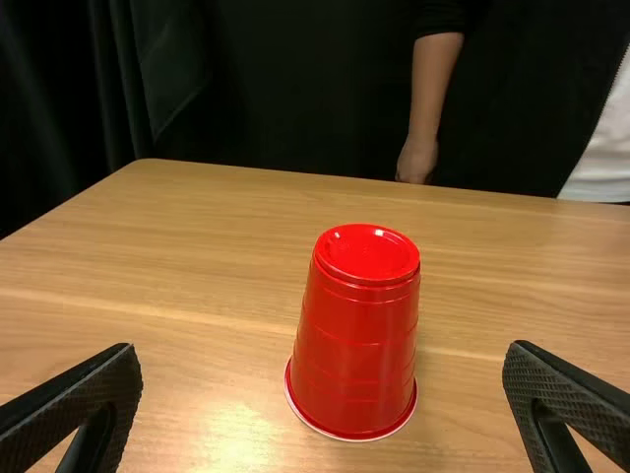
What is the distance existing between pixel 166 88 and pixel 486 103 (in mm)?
557

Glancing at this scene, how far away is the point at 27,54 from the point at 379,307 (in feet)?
2.41

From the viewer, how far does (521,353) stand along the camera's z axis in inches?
2.99

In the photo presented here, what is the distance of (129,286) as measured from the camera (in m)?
0.36

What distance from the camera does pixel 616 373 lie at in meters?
0.30

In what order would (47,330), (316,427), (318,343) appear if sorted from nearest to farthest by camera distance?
(318,343), (316,427), (47,330)

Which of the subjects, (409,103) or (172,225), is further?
(409,103)

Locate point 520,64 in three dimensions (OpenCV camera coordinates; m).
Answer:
(0.320, -0.270, 0.604)

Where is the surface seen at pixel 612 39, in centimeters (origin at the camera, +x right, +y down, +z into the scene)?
(42.5, -28.2, 55.2)

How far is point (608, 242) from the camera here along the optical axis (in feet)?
1.56

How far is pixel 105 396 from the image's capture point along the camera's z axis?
0.222ft

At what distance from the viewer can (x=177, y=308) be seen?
338 millimetres

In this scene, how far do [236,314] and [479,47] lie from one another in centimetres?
56.6

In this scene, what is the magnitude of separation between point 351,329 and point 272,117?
0.57m

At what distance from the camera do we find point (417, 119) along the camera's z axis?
660mm

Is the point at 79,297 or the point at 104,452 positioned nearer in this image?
the point at 104,452

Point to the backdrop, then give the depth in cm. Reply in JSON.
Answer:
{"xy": [246, 80], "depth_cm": 68.2}

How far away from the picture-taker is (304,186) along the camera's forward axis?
580 mm
